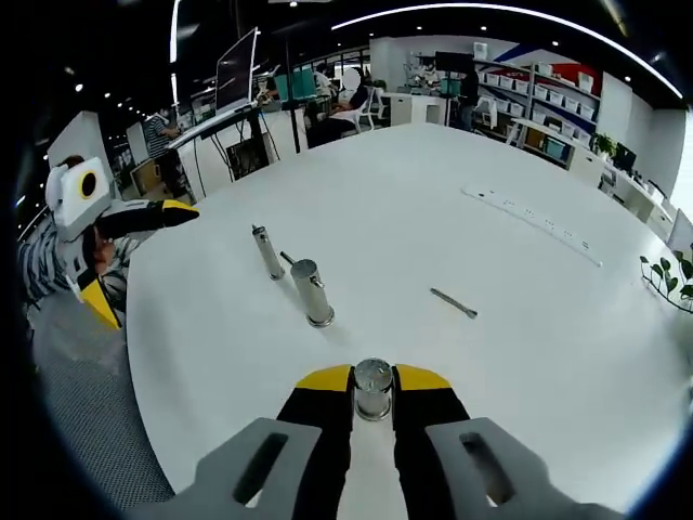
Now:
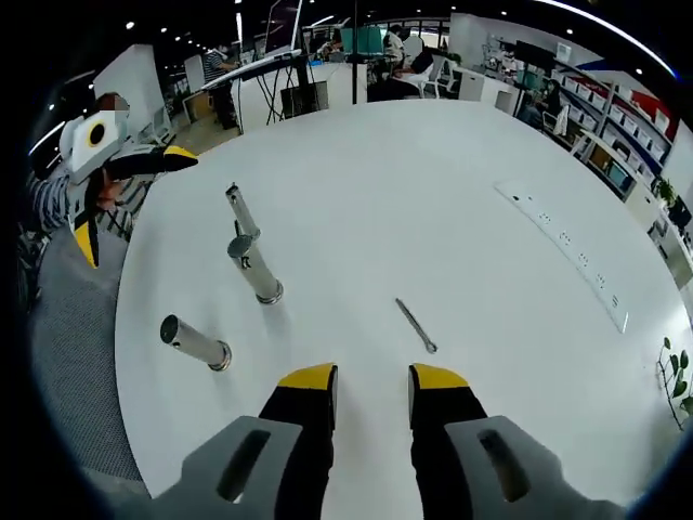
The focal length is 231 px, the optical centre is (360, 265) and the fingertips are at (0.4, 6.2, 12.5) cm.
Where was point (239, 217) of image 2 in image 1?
[267, 255]
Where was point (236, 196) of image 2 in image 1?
[265, 235]
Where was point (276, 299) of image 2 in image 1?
[329, 321]
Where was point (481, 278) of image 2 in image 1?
[481, 258]
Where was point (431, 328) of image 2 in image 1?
[464, 301]
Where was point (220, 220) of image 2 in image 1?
[227, 268]
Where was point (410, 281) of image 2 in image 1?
[431, 272]
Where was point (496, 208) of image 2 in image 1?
[468, 207]
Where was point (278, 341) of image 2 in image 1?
[348, 353]
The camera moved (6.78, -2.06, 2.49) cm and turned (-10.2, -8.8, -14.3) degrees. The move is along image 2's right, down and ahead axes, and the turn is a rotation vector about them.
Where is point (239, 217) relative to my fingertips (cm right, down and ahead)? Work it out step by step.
Match in image 1: (267, 255)
Lens distortion: too large to triangulate
Depth by eye ≈ 19.8 cm
Right of the camera ≈ -11.7 cm
Down from the camera ≈ -4.7 cm
Offset = (right, down, depth) - fingertips = (-11.7, -4.7, 19.8) - (0.4, 6.2, 12.5) = (-12.1, -10.9, 7.3) cm
Between the fingers? no
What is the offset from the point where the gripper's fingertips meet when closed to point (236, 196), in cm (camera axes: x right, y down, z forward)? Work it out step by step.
Match in image 1: (265, 235)
Lens distortion: too large to triangulate
Depth by eye ≈ 18.0 cm
Right of the camera ≈ -11.2 cm
Down from the camera ≈ -6.2 cm
Offset = (right, down, depth) - fingertips = (-11.2, -6.2, 18.0) - (0.4, 6.2, 12.5) = (-11.6, -12.4, 5.5) cm
Between the fingers? no
